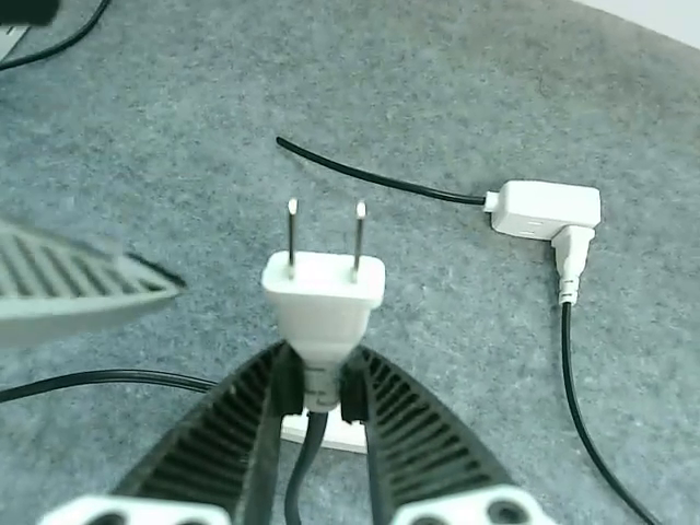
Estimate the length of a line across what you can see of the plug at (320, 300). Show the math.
Real size ≈ 2.3 cm
Endpoints: (262, 278), (367, 318)
Size in pixels = √((367 - 262)² + (318 - 278)²) = 112 px
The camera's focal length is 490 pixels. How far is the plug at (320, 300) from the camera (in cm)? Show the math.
Depth = focal length × real size / size in pixels = 490 × 2.3 / 112 = 10.1 cm
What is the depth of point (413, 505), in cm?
7.6
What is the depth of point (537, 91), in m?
0.325
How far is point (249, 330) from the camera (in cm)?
23.4
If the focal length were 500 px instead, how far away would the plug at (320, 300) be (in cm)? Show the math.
Depth = focal length × real size / size in pixels = 500 × 2.3 / 112 = 10.3 cm
